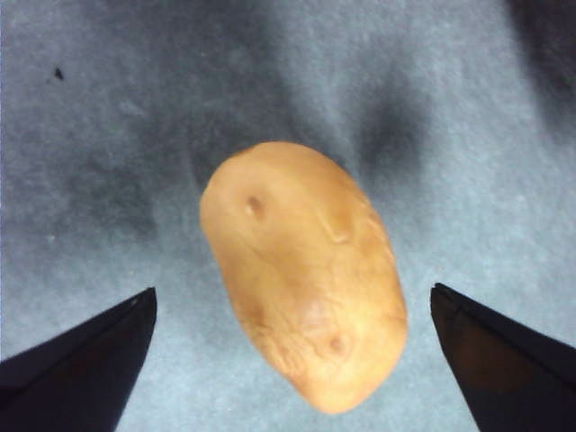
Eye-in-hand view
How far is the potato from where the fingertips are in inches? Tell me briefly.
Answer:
Distance from the claw tips to the potato is estimated at 0.8 inches.
